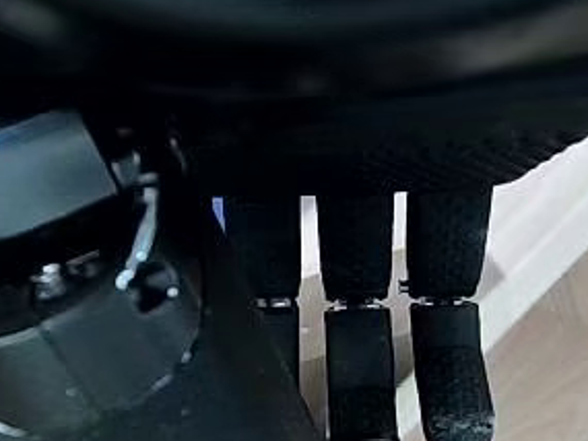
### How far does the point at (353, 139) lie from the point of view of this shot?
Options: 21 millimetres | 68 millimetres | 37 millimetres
68 millimetres

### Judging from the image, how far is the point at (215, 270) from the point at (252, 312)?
8 millimetres

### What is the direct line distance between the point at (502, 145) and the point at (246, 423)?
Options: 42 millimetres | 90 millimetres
42 millimetres

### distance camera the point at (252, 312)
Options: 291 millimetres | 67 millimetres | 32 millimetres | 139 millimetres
67 millimetres

